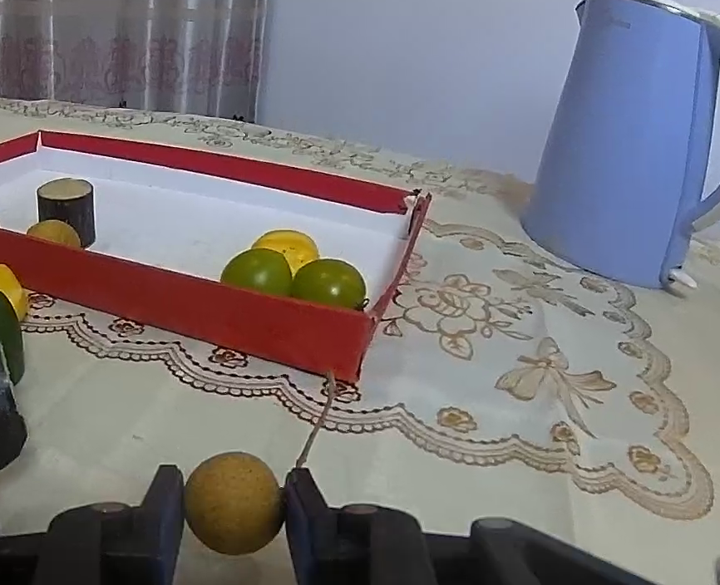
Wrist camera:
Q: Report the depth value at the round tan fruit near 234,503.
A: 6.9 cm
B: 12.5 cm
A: B
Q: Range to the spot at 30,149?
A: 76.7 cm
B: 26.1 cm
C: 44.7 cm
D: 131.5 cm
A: C
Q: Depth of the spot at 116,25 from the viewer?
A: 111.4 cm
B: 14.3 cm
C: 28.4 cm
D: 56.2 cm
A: A
